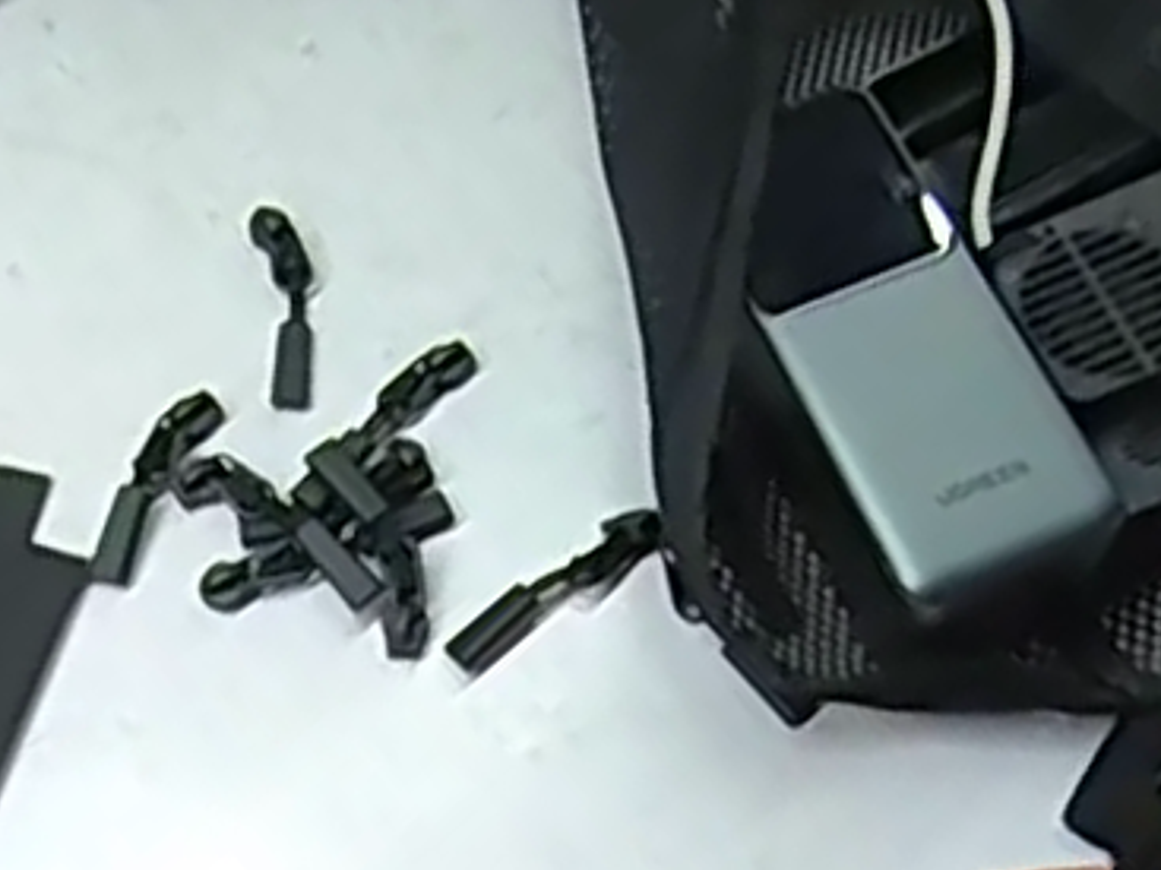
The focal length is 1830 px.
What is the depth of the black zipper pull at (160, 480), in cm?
44.0
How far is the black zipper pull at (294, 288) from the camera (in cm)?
46.9
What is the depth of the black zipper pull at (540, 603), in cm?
43.0
